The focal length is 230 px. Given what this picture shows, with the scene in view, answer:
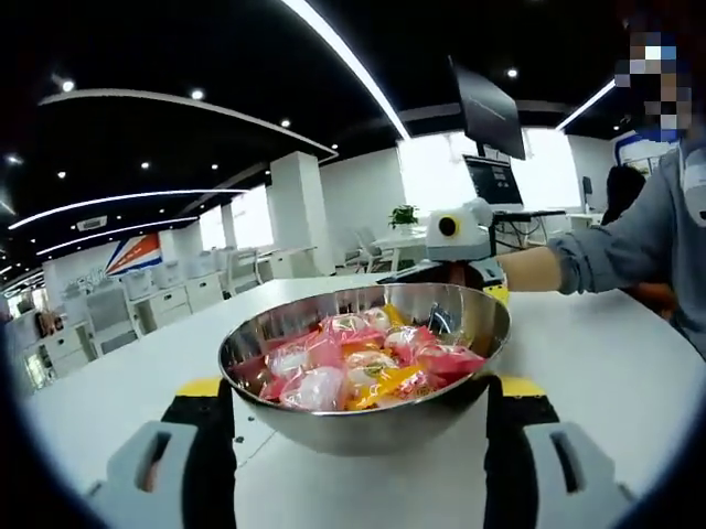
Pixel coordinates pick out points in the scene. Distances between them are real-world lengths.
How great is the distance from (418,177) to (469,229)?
4.71 metres

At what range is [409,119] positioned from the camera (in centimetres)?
342.3

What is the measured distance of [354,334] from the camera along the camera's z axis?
0.622ft

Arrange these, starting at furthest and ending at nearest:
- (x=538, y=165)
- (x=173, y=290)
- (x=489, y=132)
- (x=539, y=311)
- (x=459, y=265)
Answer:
(x=538, y=165)
(x=173, y=290)
(x=489, y=132)
(x=539, y=311)
(x=459, y=265)

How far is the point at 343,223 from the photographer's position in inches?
206.42

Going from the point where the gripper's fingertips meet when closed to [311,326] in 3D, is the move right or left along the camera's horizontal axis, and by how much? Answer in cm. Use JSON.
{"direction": "left", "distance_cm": 4.9}

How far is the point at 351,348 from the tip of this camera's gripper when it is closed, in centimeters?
4.7

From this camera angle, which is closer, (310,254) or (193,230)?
(310,254)

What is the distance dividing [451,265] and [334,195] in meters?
5.27

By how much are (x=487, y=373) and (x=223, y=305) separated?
31.02 inches

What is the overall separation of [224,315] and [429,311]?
58.9cm

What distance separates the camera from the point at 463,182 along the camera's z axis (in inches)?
161.19

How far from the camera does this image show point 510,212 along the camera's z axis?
658 millimetres

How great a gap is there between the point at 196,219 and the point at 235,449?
7.01m

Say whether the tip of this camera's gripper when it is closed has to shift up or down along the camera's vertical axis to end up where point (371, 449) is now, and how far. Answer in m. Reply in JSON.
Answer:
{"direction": "down", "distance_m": 0.028}

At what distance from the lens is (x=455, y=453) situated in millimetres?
129

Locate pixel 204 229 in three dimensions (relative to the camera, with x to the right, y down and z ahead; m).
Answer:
(-4.330, -1.082, 5.325)

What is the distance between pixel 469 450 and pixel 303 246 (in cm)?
423.7

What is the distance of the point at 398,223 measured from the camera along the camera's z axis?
9.252 ft

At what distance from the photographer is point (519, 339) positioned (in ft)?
0.85

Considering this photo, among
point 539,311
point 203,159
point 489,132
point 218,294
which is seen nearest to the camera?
point 539,311

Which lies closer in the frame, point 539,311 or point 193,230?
point 539,311

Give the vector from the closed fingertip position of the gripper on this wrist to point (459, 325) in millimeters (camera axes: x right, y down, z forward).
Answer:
(90, 0, 66)

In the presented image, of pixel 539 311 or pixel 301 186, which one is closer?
pixel 539 311

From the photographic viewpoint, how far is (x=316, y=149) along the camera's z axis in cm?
429.1

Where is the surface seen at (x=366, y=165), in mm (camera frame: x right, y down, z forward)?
(126, -2288, 4820)

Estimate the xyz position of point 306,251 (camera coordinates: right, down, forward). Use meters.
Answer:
(-0.906, -0.281, 3.760)
